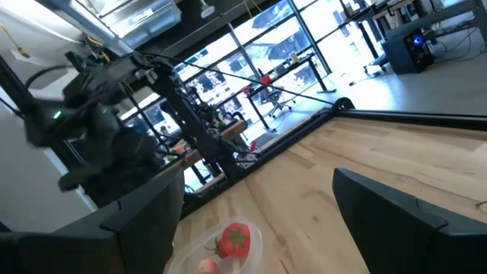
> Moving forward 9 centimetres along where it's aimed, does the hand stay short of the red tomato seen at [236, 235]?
Yep.
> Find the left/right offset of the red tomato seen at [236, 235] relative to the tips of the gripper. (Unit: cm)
2.2 centimetres to the left.
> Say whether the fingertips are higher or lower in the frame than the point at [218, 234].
Higher.
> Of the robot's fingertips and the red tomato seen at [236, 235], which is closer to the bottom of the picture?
The red tomato seen at [236, 235].
